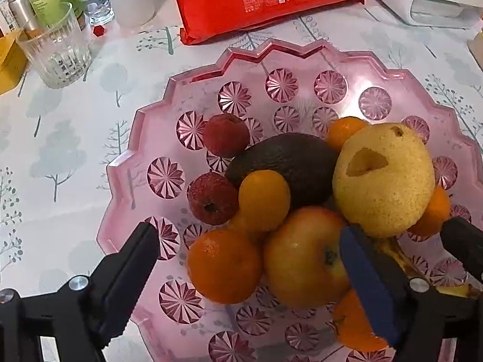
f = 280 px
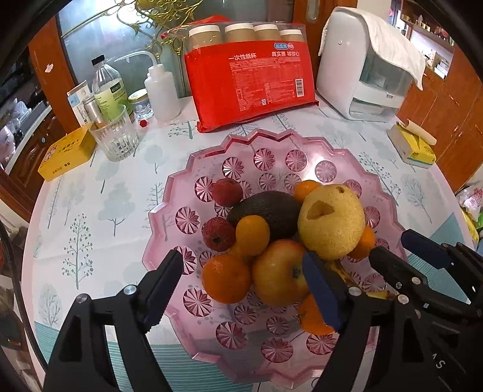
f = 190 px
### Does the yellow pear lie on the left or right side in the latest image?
right

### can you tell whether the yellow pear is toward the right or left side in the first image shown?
right

